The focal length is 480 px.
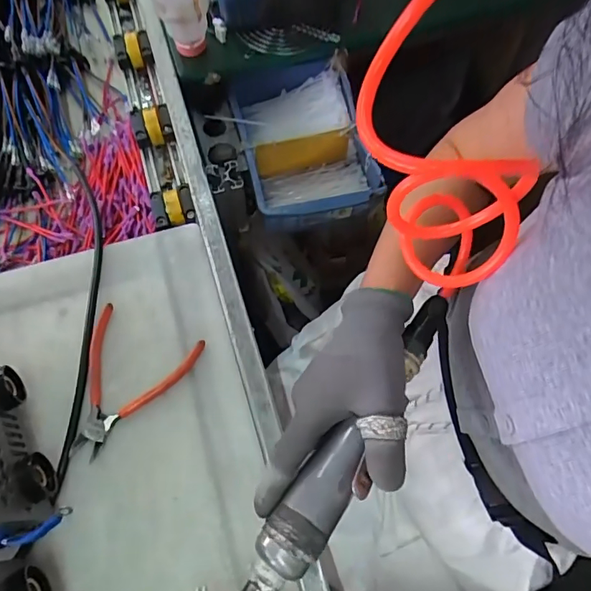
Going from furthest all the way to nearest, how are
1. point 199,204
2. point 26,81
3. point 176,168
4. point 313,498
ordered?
1. point 26,81
2. point 176,168
3. point 199,204
4. point 313,498

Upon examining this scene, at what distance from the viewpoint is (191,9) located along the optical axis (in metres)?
0.533

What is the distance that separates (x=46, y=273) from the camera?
51.3 cm

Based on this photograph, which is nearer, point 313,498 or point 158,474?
point 313,498

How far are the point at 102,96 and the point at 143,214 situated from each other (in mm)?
229

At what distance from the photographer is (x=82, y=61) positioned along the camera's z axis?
28.61 inches

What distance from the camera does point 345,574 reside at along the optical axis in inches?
19.60

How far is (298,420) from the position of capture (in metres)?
0.331

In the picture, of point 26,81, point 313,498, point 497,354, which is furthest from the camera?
point 26,81

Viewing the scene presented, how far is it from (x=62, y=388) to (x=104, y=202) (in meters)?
0.256

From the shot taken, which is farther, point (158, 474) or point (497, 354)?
point (158, 474)

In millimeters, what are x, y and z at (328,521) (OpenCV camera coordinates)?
(22, 150, 318)

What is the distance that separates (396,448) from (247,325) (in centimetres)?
22.4

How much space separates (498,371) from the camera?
0.293 m

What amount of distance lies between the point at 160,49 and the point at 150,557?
0.600 metres

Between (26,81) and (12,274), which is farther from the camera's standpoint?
(26,81)

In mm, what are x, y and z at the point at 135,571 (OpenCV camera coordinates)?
(-134, 231, 401)

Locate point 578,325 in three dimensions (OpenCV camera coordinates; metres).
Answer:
(0.150, 0.016, 0.253)

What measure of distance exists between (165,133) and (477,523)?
1.854 ft

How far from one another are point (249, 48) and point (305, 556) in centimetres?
59.3

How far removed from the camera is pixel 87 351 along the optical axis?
48.4cm

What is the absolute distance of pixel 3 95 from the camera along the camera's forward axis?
2.232 feet

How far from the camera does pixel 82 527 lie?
407mm
